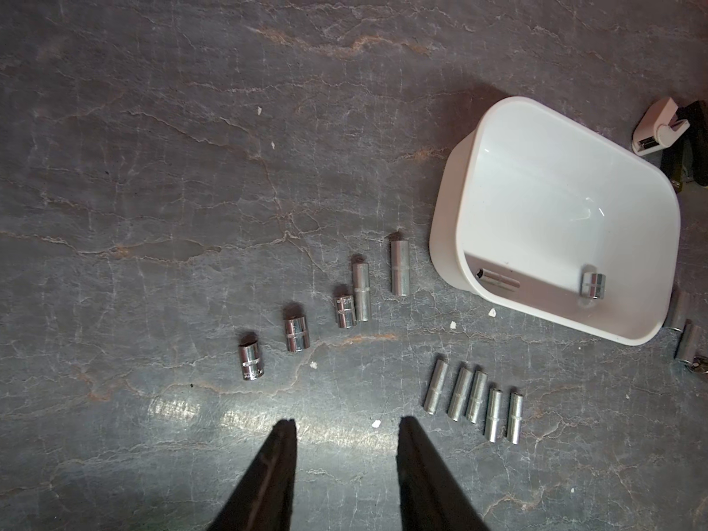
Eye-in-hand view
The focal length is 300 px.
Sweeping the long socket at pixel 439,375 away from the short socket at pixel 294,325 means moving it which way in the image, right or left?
right
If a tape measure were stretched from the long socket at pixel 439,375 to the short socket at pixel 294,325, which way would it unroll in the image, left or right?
left
